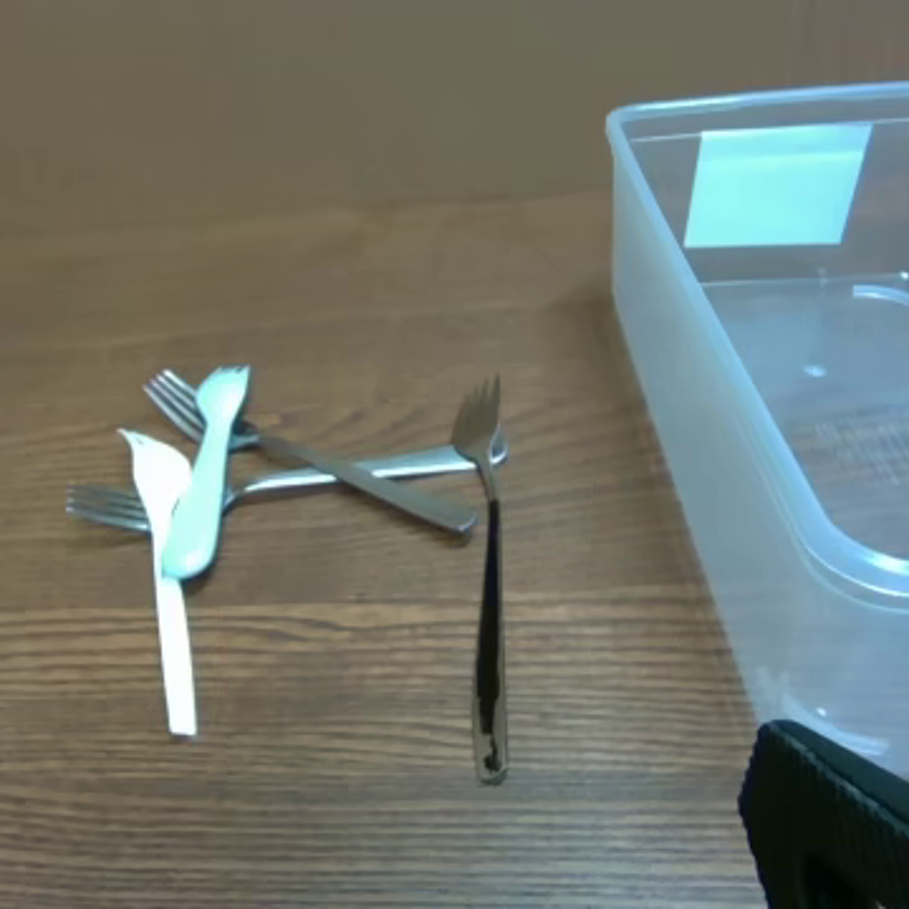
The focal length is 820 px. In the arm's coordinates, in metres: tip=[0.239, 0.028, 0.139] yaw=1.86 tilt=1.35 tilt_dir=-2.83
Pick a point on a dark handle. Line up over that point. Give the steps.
Dark handle: pixel (491, 756)
Spot straight below the gripper: below the picture
Offset right in the picture ≈ 0.031 m
Offset up in the picture ≈ 0.088 m
Picture right, in the arm's axes = (cos(yaw), sin(yaw)) = (cos(1.86), sin(1.86)) = (-0.285, 0.958)
Picture up, in the arm's axes = (-sin(yaw), cos(yaw)) = (-0.958, -0.285)
Move = offset right · picture right + offset up · picture up = 0.031 · (-0.285, 0.958) + 0.088 · (-0.958, -0.285) = (-0.093, 0.005) m
Target = tip + move = (0.239, 0.028) + (-0.093, 0.005) = (0.146, 0.033) m
Distance to move = √((-0.093)² + 0.005²) = 0.093 m
Lined up before moving (within 0.02 m)? 0.093 ≥ 0.02, so no
